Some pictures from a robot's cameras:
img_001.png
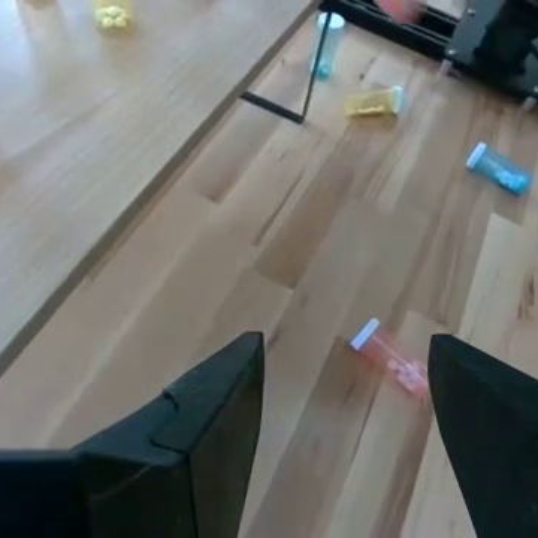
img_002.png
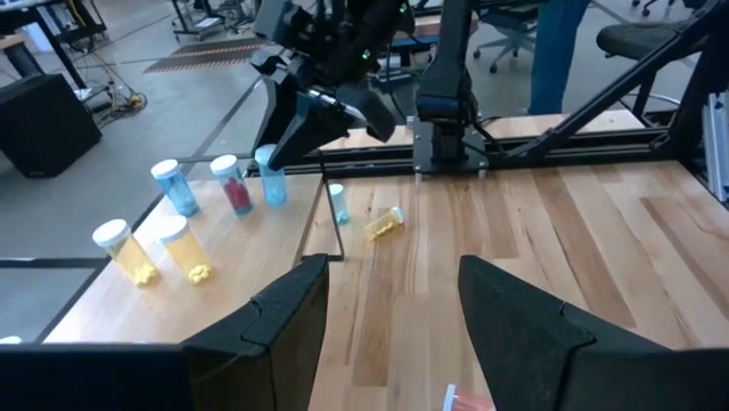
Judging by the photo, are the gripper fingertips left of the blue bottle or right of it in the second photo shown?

Right.

